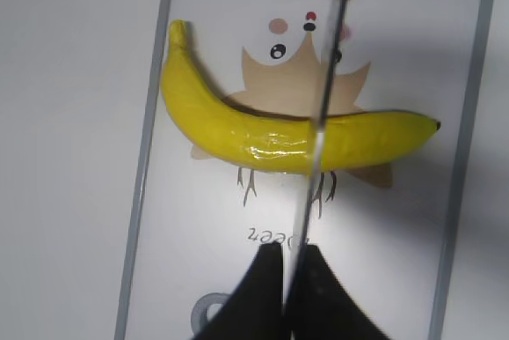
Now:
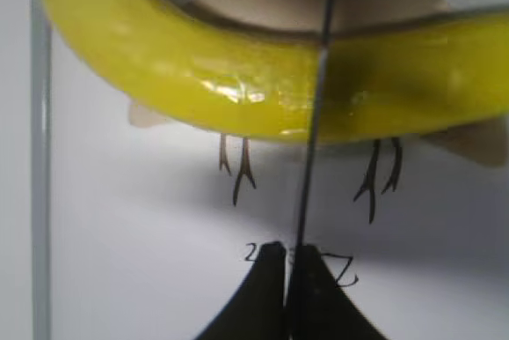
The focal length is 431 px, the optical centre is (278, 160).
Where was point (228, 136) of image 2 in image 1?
[242, 167]
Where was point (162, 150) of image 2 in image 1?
[207, 172]
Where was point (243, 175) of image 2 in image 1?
[250, 189]
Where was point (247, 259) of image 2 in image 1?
[249, 237]
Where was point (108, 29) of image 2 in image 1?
[188, 110]
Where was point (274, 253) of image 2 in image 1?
on the gripper
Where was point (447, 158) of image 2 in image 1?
[360, 183]
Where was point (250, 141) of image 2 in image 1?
[254, 169]
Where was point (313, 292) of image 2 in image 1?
on the gripper
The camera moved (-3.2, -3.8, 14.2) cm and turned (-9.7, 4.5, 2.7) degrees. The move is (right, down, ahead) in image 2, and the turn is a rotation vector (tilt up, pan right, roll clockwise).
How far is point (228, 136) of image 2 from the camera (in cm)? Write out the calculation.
Same point in image 1: (242, 167)
Lens distortion: small
Corrected for the turn = (242, 167) rotated by (9.7, -4.5, -2.7) degrees = (206, 96)
Shift in y = 96 − 136 = -40 px
Pixels from centre = 96 − 160 = -64 px
Depth = (focal length × move down − pixels from centre × move ahead) / shift = (431 × (-3.8) − (-64) × 14.2) / (-40) = (-1637.8 − (-908.8)) / (-40) = -729 / (-40) = 18.2 cm
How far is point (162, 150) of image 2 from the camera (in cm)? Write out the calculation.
Same point in image 1: (207, 172)
Lens distortion: small
Corrected for the turn = (207, 172) rotated by (9.7, -4.5, -2.7) degrees = (170, 102)
Shift in y = 102 − 150 = -48 px
Pixels from centre = 102 − 160 = -58 px
Depth = (focal length × move down − pixels from centre × move ahead) / shift = (431 × (-3.8) − (-58) × 14.2) / (-48) = (-1637.8 − (-823.6)) / (-48) = -814.2 / (-48) = 17.0 cm
